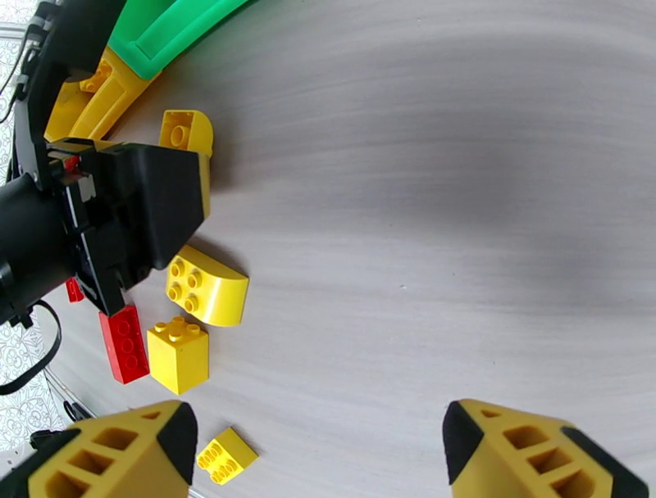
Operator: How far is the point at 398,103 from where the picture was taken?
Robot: From the lens, the point at 398,103 is about 14.5 cm away.
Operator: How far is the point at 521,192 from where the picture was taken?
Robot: From the lens, the point at 521,192 is about 12.6 cm away.
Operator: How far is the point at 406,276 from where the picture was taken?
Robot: From the lens, the point at 406,276 is about 15.5 cm away.
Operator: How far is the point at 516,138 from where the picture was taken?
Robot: From the lens, the point at 516,138 is about 12.3 cm away.
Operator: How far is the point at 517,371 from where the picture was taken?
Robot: From the lens, the point at 517,371 is about 13.4 cm away.
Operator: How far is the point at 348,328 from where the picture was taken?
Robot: From the lens, the point at 348,328 is about 17.2 cm away.
